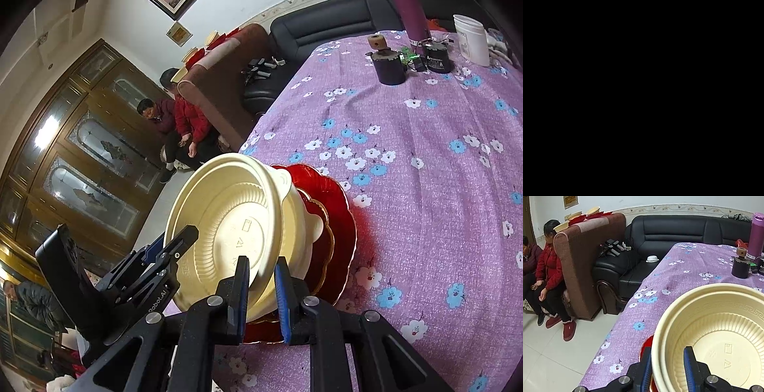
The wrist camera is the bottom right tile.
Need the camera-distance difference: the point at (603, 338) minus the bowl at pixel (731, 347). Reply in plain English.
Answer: Around 1.13 metres, I think.
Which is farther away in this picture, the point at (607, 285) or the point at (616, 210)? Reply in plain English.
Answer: The point at (616, 210).
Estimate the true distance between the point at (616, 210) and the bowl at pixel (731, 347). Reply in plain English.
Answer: The distance is about 2.04 metres.
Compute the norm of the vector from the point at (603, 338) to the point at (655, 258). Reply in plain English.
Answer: Roughly 0.92 metres in a straight line.
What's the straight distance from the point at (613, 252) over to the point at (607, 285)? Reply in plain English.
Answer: They're about 0.32 metres apart.
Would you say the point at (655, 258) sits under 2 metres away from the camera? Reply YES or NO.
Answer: YES
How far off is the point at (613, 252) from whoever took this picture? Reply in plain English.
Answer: Close to 1.37 metres.
